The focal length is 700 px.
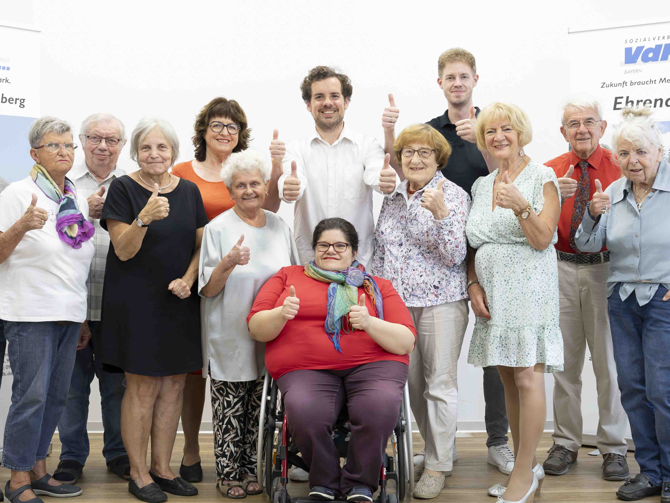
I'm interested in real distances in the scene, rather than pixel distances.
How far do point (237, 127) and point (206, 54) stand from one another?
1414mm

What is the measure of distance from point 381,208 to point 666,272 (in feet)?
4.24

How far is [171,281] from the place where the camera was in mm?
3063

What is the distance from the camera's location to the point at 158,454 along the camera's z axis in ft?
10.7

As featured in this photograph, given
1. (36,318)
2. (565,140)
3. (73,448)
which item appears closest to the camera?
(36,318)

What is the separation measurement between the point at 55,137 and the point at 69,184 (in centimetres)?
22

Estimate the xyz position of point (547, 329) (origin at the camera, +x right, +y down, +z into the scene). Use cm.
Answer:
(89, 33, 297)

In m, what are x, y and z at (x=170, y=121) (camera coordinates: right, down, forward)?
(-1.08, -0.85, 4.58)

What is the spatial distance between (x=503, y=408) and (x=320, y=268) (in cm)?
143

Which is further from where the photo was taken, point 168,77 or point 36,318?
point 168,77

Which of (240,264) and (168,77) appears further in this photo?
(168,77)

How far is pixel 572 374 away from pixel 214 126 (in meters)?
2.28

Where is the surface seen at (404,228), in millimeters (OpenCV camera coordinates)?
(313, -105, 3198)

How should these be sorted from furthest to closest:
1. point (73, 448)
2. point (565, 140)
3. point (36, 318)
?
point (565, 140), point (73, 448), point (36, 318)

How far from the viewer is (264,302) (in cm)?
295

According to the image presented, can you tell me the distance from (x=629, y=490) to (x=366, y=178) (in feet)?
6.08

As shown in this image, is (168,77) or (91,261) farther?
(168,77)

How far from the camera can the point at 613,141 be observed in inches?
129

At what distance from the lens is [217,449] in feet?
10.6

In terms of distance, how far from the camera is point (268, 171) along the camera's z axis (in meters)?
3.11

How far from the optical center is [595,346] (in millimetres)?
3711

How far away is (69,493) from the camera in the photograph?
3161mm

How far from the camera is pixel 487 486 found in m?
3.40
